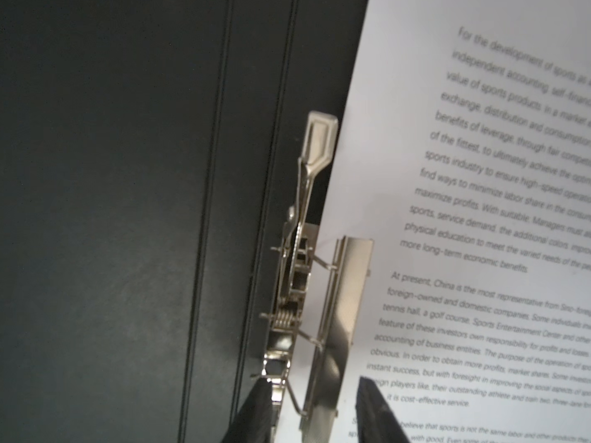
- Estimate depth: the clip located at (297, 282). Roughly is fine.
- 11 centimeters
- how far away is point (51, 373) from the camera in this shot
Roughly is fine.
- 11 centimeters
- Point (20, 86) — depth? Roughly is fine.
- 9 centimeters
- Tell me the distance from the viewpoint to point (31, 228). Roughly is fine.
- 10 centimeters
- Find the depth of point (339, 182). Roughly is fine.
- 10 centimeters
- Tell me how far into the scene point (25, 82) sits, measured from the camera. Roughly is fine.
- 9 centimeters
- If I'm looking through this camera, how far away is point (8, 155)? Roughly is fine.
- 9 centimeters
